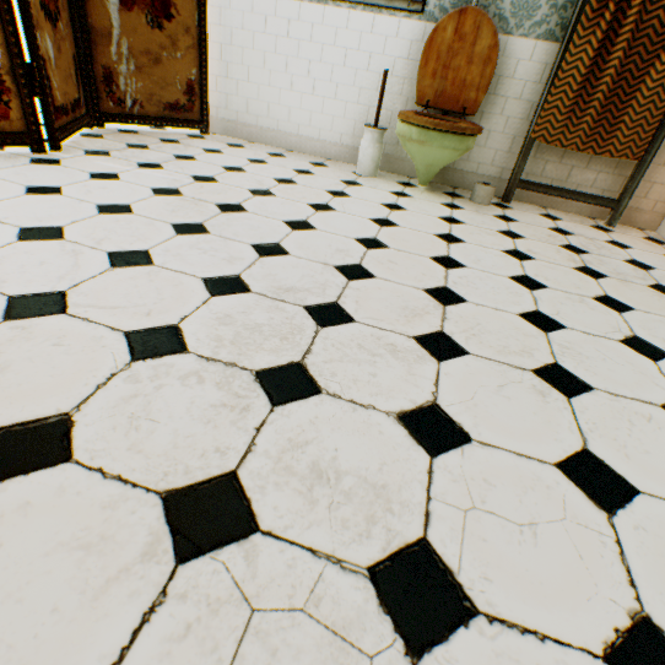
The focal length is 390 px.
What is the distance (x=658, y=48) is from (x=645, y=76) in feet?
0.55

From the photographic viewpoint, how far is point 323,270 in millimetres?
1732

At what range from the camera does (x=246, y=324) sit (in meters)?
1.30

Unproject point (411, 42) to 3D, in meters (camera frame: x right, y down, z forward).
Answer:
(0.65, -2.40, 3.23)

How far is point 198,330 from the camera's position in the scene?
1.23 metres

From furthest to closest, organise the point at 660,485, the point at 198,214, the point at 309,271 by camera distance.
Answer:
the point at 198,214, the point at 309,271, the point at 660,485

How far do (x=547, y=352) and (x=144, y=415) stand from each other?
1345 millimetres

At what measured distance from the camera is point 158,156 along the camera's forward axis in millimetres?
2937

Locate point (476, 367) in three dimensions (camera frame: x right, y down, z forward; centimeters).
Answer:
(48, 12, 129)

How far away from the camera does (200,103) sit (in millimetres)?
3760

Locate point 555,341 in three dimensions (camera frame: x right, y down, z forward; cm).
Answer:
(87, 4, 152)

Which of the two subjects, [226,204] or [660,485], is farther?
[226,204]

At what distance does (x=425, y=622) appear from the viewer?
0.66 metres

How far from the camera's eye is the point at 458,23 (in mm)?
2991

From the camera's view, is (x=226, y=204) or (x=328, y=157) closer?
(x=226, y=204)

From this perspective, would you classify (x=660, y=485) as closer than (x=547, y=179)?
Yes

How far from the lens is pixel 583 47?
2.77 metres

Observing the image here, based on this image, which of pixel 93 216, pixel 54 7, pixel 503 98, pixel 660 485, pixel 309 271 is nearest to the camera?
pixel 660 485

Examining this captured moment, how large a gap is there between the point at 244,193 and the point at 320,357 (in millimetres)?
1697

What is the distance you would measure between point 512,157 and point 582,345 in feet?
8.40

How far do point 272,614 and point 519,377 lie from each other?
1011 millimetres

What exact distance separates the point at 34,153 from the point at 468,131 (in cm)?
281

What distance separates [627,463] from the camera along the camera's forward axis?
103 cm
